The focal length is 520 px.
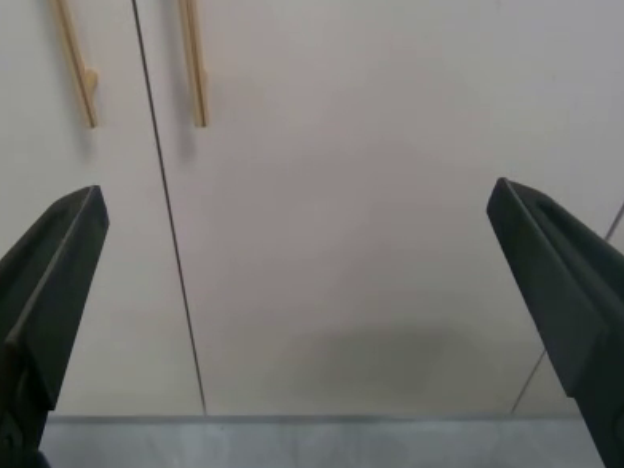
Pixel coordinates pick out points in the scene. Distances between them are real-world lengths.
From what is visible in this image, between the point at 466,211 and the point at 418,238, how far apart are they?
0.05 metres

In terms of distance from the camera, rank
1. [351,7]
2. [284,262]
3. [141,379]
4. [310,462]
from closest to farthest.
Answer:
[351,7] → [284,262] → [141,379] → [310,462]

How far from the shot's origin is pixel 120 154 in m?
0.41

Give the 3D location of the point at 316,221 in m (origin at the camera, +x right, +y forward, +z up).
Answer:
(0.003, 0.475, 0.012)

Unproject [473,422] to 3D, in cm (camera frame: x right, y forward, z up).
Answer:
(24.9, 84.0, -29.3)

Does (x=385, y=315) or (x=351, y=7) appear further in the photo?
(x=385, y=315)

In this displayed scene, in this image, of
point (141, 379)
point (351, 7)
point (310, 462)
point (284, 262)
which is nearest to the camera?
point (351, 7)

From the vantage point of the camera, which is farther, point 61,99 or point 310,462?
point 310,462

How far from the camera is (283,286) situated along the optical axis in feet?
1.75

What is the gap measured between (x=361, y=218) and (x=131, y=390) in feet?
1.27

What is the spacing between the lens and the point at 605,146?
0.45m

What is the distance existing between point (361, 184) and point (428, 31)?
13.6 cm

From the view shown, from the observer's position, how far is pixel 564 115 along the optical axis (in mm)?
421

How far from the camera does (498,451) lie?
0.81m

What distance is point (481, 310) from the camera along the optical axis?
0.58 m

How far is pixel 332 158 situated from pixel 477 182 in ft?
0.42

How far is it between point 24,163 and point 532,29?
1.304 ft

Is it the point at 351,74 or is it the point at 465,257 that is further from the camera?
the point at 465,257

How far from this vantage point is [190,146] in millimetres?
408

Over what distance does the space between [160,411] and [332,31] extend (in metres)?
0.55

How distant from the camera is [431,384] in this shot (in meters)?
0.68

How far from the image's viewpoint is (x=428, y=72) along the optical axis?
0.38m

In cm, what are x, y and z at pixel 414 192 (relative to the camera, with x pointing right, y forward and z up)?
(8.7, 46.2, 3.6)
